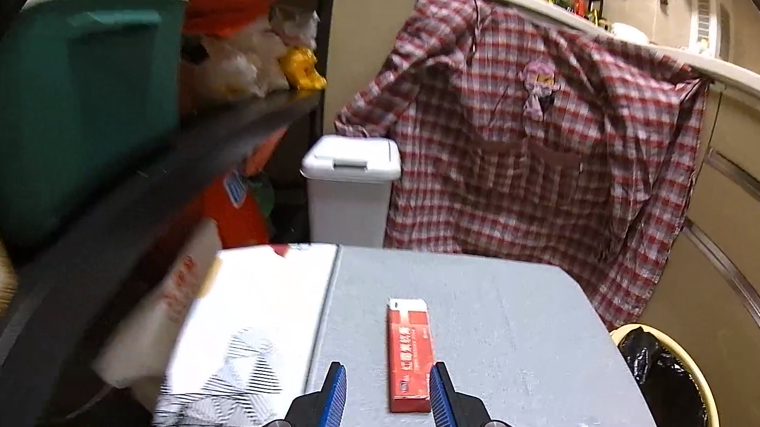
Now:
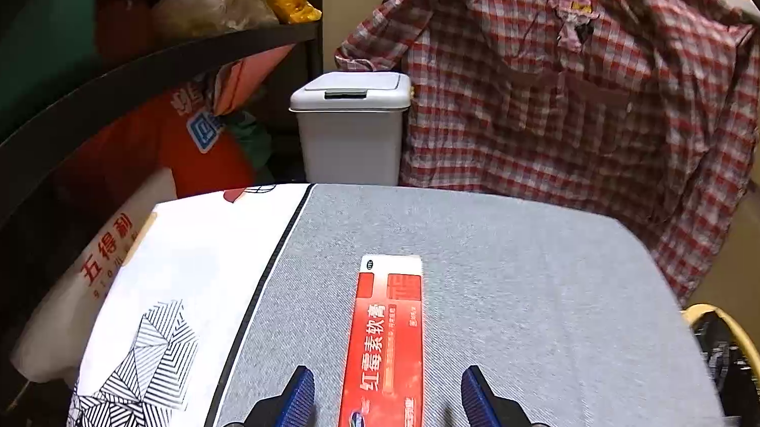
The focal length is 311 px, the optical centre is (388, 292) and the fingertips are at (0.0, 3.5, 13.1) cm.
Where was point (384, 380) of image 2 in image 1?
[414, 370]
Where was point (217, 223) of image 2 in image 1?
[274, 273]
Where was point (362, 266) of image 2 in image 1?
[391, 306]
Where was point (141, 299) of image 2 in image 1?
[225, 323]
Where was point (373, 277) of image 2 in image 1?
[399, 312]
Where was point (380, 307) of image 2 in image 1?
[406, 328]
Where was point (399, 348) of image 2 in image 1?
[419, 351]
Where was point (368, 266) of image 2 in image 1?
[395, 306]
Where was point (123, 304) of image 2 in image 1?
[206, 326]
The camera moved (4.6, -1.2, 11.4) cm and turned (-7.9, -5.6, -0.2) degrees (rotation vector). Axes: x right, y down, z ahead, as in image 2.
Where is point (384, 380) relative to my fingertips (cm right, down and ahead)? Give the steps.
Match in image 1: (414, 370)
Lens distortion: small
Without the rotation = (414, 370) rotated by (7.9, 5.6, 0.2) degrees = (444, 326)
Parallax in x = 444 - 384 = 60 px
Pixels from centre = 444 - 388 = 56 px
Depth = (focal length · move right - pixels from centre · move ahead) / parallax = (311 · 4.6 - 56 · 11.4) / 60 = (1430.6 - 638.4) / 60 = 792.2 / 60 = 13.2 cm
Right of the camera ≈ -0.2 cm
Down from the camera ≈ 3.9 cm
From the fingertips = (right, down, depth) - fingertips = (-0.2, 3.9, 13.2) - (0.0, 3.5, 13.1) = (-0.2, 0.4, 0.1) cm
Between the fingers? yes
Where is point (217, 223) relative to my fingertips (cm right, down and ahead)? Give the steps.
Match in image 1: (274, 273)
Lens distortion: too large to triangulate
Depth by eye ≈ 21.7 cm
Right of the camera ≈ -13.7 cm
Down from the camera ≈ -5.5 cm
From the fingertips = (right, down, depth) - fingertips = (-13.7, -5.5, 21.7) - (0.0, 3.5, 13.1) = (-13.7, -9.0, 8.6) cm
Between the fingers? no
